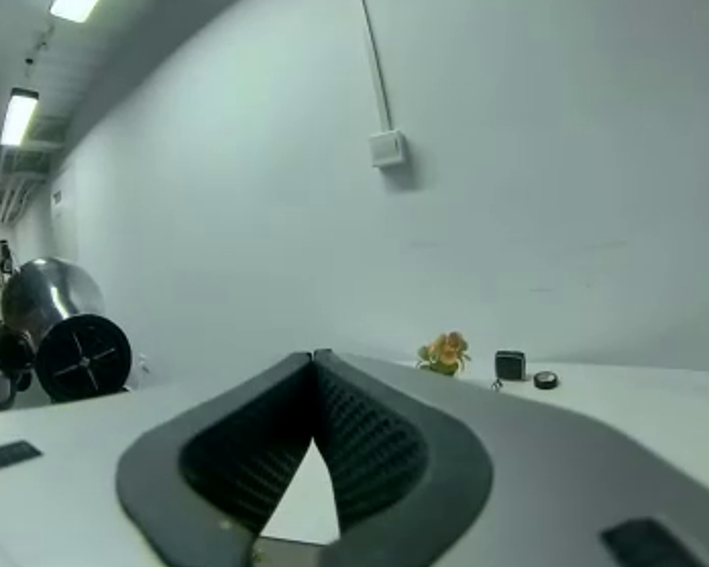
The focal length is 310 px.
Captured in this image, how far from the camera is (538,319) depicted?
0.71 m

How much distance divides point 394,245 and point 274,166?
1.581ft

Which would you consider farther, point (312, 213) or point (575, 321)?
point (312, 213)

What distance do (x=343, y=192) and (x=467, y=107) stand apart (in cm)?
40.6

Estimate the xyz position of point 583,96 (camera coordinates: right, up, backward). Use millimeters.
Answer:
(538, 378, -543)

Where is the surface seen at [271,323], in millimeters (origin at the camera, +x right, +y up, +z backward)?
(-288, -147, -1087)

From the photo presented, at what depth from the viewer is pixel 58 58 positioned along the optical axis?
1.12m

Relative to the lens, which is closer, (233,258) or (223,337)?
(233,258)

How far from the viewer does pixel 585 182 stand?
23.50 inches

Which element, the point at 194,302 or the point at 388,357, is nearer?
the point at 388,357

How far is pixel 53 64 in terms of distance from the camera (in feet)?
3.78

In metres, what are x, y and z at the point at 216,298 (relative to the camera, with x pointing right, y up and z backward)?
(-0.558, -0.080, -1.204)

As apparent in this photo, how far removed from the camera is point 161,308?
143.6cm

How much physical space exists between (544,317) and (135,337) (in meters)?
2.05

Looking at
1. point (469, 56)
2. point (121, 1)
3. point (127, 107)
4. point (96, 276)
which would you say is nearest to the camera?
point (469, 56)

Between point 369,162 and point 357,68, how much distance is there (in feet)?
0.93

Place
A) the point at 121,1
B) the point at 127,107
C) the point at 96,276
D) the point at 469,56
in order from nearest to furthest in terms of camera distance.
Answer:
the point at 469,56
the point at 121,1
the point at 127,107
the point at 96,276

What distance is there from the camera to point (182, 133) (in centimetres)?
112.3

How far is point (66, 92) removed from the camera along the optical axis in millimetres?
1526

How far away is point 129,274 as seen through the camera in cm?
156.8

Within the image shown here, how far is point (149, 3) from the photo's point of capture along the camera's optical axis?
991 millimetres

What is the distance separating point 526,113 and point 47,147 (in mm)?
3818

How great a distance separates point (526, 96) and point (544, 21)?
0.20 m
